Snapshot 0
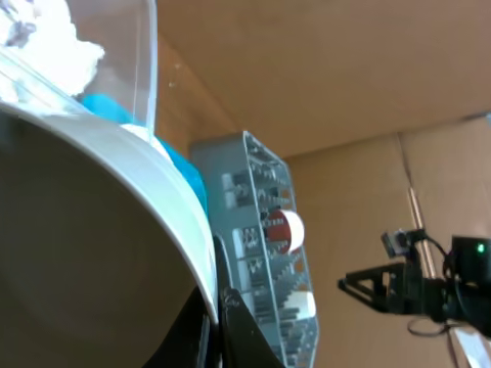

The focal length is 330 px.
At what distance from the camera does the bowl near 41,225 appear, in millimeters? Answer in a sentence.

I'd estimate 115 millimeters.

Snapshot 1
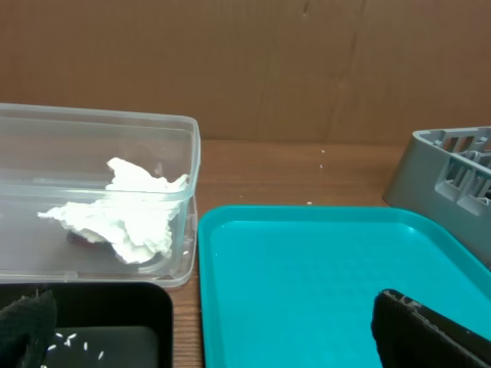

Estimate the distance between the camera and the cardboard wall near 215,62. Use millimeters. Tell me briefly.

548 millimeters or so.

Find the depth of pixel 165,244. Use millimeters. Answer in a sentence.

I'd estimate 300 millimeters.

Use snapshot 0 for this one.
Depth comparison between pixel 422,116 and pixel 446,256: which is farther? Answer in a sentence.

Pixel 422,116 is further.

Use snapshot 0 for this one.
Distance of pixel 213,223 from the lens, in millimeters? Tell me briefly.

About 565 millimeters.

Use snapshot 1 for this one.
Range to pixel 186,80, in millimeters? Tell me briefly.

555 millimeters.

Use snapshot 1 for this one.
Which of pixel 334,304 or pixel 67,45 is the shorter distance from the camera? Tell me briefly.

Should be pixel 334,304.

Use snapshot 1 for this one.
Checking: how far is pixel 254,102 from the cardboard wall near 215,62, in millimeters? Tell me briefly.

102 millimeters or so.

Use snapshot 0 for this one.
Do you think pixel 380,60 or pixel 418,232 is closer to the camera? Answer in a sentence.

Pixel 418,232 is closer to the camera.

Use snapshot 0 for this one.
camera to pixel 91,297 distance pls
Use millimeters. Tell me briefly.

Looks like 123 millimeters.

